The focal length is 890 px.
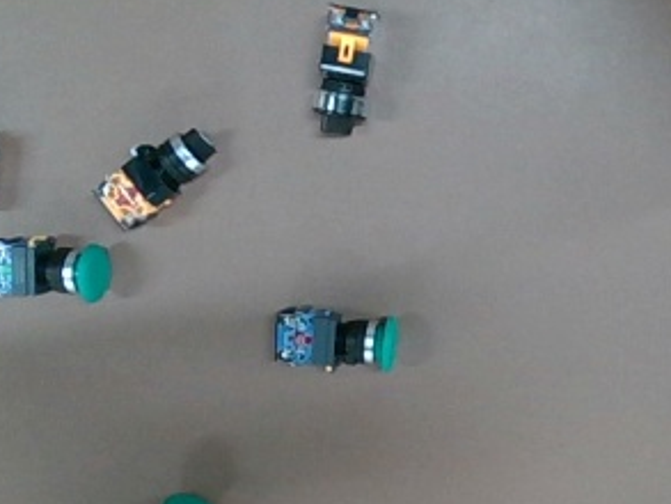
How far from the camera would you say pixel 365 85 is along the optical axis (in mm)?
569

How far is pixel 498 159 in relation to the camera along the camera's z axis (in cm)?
58.1

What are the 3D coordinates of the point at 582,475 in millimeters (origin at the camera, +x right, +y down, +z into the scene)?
(175, 158, 601)

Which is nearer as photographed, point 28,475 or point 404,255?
point 404,255

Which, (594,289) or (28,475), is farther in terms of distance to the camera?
(28,475)

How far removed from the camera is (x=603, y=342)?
23.11 inches

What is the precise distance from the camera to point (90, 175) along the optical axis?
617mm

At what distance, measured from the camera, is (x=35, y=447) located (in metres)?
0.650

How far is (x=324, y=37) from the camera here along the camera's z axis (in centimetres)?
58.5

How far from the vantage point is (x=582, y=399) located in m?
0.594

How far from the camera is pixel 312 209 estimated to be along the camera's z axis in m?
0.601

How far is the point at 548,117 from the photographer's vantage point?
573 millimetres

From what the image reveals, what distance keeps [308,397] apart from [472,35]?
0.266m

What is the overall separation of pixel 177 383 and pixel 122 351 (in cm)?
4.3

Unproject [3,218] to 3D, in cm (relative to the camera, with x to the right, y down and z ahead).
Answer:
(-22.0, -2.0, 62.9)

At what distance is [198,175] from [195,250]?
5.1cm

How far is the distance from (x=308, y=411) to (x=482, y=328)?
0.442 ft

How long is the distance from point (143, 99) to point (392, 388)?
9.91 inches

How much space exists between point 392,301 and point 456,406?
3.40 inches

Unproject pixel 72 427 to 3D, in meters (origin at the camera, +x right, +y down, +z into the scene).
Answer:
(-0.184, 0.125, 0.644)
